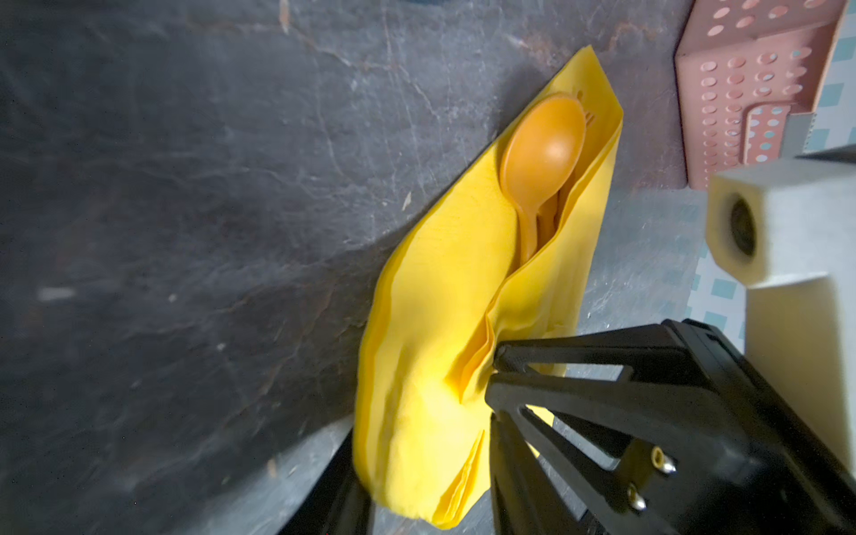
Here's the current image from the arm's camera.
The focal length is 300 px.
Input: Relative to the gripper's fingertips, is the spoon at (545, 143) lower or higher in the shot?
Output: higher
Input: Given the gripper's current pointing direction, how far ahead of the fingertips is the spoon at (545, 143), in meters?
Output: approximately 0.068 meters
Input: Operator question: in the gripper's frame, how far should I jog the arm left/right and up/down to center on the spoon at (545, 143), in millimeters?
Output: right: 47 millimeters, then up: 72 millimeters
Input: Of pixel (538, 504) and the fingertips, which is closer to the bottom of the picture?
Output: pixel (538, 504)
